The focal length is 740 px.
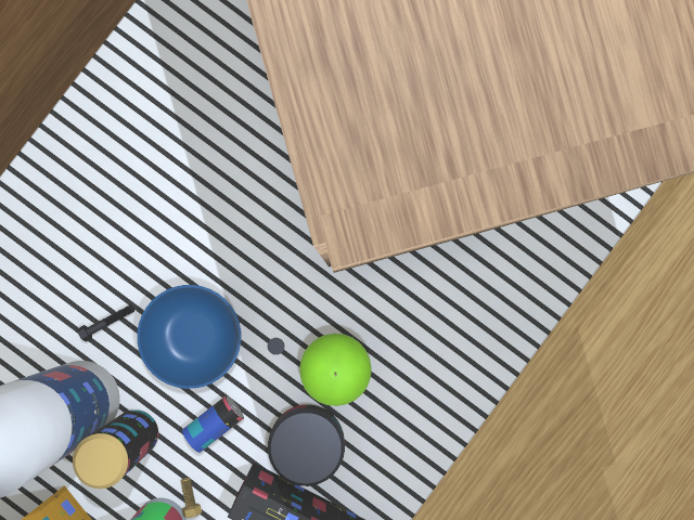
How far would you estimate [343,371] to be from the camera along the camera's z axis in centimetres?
77.8

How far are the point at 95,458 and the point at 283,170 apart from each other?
0.366 m

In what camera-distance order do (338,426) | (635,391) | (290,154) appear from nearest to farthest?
1. (290,154)
2. (338,426)
3. (635,391)

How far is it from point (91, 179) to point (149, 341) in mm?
198

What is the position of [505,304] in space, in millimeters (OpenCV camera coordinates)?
(183, 52, 855)

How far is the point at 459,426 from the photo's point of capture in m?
0.851

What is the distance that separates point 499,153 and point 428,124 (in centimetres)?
2.2

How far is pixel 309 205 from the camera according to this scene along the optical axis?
8.49 inches

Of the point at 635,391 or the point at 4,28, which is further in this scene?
the point at 635,391

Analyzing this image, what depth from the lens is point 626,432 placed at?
1.739 metres

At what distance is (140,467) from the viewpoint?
0.844 metres

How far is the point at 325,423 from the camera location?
81.4cm

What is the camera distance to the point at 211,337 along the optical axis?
844mm

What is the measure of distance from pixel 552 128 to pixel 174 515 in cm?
71.9

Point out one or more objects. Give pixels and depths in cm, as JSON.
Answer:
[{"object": "battery", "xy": [213, 424], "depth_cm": 81.4}, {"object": "bowl", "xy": [189, 336], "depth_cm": 84.4}, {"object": "can", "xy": [306, 445], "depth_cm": 81.3}]

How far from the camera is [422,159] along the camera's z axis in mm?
217

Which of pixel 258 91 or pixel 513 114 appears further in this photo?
pixel 258 91

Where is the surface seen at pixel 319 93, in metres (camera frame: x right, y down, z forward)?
(-0.008, -0.048, 0.216)
